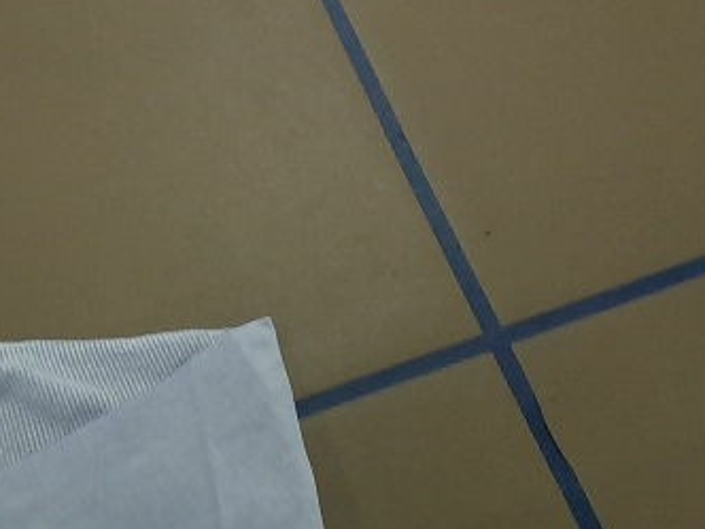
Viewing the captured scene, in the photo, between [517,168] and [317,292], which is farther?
[517,168]

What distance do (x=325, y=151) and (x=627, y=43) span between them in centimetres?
18.5

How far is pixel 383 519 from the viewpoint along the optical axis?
1.488 feet

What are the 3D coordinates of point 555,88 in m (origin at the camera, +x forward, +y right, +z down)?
(0.576, 0.112, -0.098)

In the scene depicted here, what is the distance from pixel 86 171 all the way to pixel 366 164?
157mm

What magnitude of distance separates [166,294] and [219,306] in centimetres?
2.9

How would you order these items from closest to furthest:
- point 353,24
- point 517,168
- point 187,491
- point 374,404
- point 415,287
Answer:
point 187,491 → point 374,404 → point 415,287 → point 517,168 → point 353,24

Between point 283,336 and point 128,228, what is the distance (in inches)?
4.23

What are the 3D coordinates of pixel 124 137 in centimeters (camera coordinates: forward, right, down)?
(55.8, -13.0, -7.3)

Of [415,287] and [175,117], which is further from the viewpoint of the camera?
[175,117]

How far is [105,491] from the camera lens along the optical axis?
45.0 cm

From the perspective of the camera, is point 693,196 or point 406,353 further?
point 693,196

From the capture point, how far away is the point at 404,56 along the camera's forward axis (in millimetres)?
587

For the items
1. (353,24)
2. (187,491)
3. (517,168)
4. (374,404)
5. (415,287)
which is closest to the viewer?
(187,491)

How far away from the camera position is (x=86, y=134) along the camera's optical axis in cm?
55.8

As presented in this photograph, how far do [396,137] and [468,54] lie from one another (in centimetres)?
7.1

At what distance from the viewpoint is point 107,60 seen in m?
0.585

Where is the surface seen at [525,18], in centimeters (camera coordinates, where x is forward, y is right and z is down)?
(60.1, 9.9, -14.2)

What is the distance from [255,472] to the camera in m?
0.456

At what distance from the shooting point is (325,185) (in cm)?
54.3

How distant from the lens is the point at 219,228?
529mm

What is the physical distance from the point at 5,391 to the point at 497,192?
0.914ft

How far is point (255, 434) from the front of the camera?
0.465 metres
